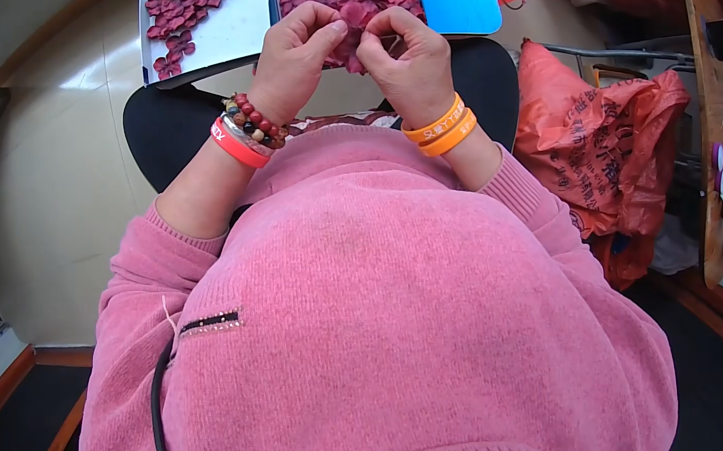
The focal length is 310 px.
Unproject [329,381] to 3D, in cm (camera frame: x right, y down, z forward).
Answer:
(-1.3, 6.8, 12.3)

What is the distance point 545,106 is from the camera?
0.589 meters

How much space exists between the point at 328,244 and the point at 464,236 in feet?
0.234

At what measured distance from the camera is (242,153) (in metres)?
0.238

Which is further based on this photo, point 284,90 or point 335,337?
point 284,90

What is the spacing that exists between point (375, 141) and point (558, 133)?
0.529 metres

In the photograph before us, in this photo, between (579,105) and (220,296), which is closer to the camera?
(220,296)

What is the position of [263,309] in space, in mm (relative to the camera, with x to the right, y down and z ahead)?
(-44, 38, 132)

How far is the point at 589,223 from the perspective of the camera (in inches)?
25.72

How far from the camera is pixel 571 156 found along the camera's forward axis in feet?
1.948

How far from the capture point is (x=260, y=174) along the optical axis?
0.304m

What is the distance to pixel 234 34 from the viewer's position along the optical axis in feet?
1.249

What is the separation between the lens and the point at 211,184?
0.239 m

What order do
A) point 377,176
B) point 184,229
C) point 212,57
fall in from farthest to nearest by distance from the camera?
point 212,57 > point 184,229 > point 377,176

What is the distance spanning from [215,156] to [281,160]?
3.14 inches

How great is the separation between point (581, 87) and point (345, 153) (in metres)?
0.728

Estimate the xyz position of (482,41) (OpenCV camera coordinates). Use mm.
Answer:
(226, -334, 465)

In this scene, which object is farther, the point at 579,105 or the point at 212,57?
the point at 579,105

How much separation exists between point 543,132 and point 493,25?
0.262m

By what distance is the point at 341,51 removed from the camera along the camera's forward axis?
0.835ft

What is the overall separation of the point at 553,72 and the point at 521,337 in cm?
78.8

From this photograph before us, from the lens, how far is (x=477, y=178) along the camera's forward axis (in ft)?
0.879

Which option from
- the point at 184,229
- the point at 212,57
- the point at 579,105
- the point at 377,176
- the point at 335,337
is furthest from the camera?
the point at 579,105
